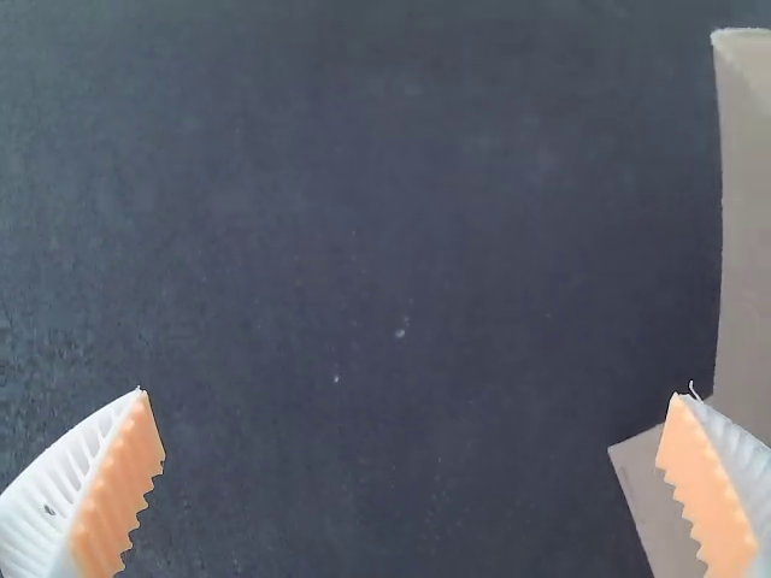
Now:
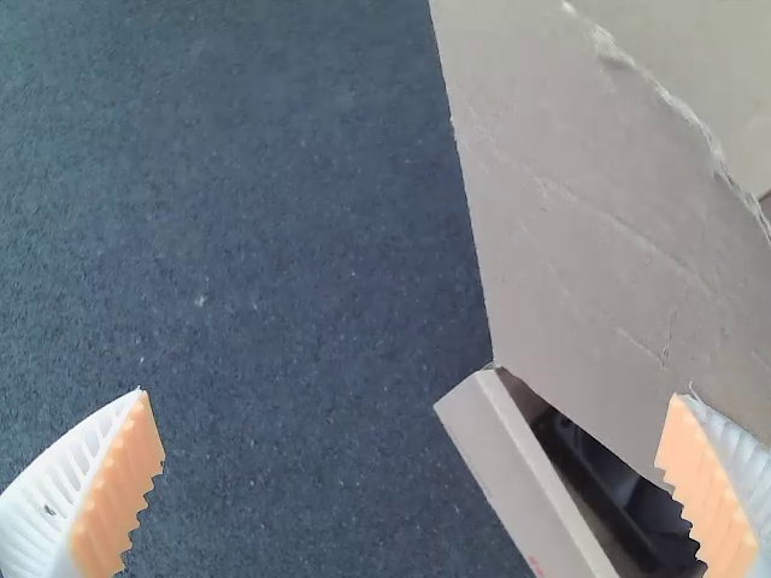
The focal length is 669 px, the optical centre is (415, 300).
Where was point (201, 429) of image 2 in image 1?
[389, 452]
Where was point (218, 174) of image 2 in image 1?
[423, 215]
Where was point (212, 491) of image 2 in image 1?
[391, 512]
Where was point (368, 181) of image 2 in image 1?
[560, 245]
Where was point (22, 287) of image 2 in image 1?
[204, 288]
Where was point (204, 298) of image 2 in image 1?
[404, 330]
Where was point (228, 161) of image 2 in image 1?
[433, 205]
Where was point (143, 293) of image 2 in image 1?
[342, 316]
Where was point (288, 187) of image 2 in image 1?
[489, 239]
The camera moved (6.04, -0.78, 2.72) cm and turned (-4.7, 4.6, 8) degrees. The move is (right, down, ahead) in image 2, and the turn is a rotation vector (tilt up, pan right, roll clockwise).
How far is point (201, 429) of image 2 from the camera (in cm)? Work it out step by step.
Match in image 1: (389, 452)
Lens distortion: too large to triangulate
Depth by eye ~ 25.3 cm
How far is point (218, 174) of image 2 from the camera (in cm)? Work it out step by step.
Match in image 1: (423, 215)
Lens distortion: too large to triangulate
Depth by eye ~ 28.6 cm
